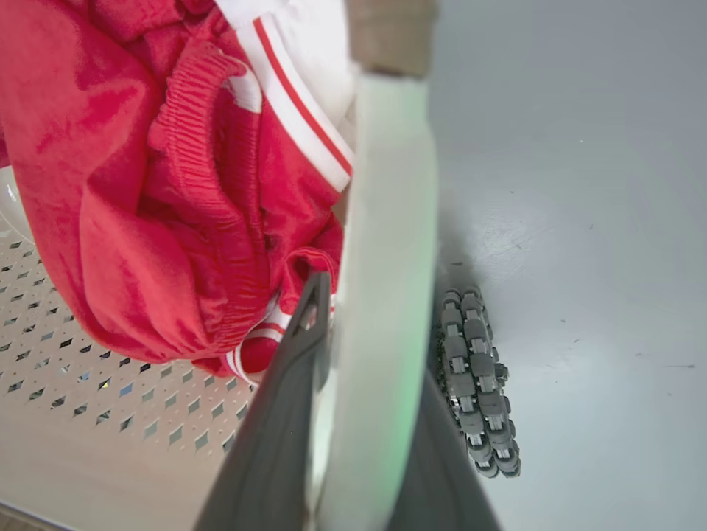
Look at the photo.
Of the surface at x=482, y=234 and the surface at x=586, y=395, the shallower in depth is the surface at x=482, y=234.
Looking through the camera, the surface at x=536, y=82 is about 18 cm away.
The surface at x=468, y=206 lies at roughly 22 cm from the camera.
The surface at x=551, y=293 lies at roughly 24 cm from the camera.
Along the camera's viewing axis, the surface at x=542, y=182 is 20 cm out.
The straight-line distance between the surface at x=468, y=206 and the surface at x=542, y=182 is 4 cm.
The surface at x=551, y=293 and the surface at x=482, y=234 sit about 6 cm from each other.
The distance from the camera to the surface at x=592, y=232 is 21 cm.
